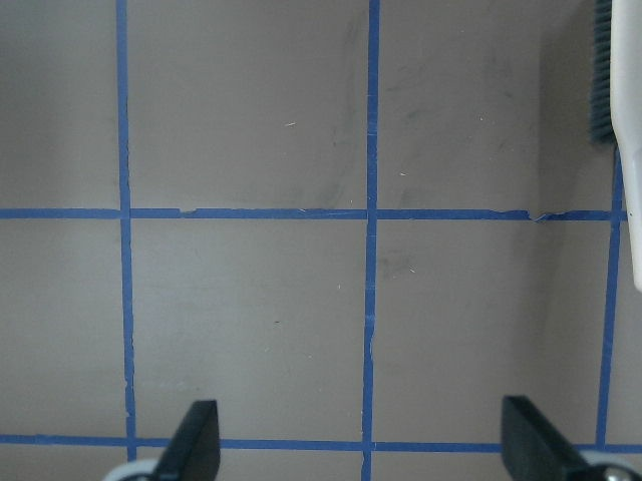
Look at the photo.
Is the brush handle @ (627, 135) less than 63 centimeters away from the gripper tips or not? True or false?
true

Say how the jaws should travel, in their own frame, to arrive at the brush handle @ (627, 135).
24.3 centimeters right / 12.3 centimeters up / 24.8 centimeters forward

